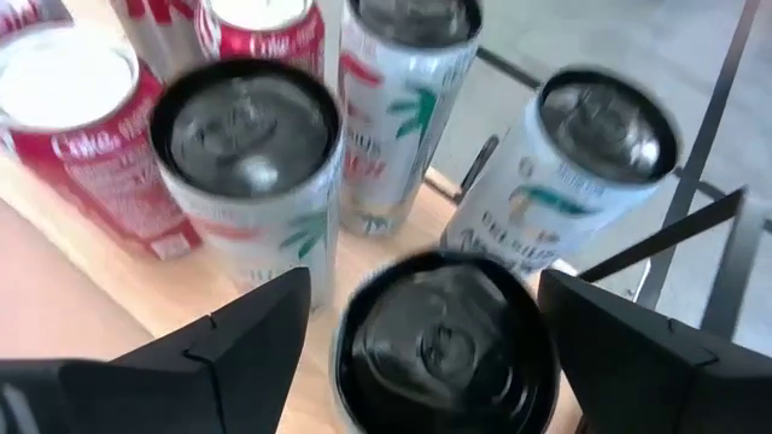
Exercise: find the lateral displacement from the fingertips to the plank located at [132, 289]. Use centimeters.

Left by 16.8 centimeters.

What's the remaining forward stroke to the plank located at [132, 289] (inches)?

4.2 inches.

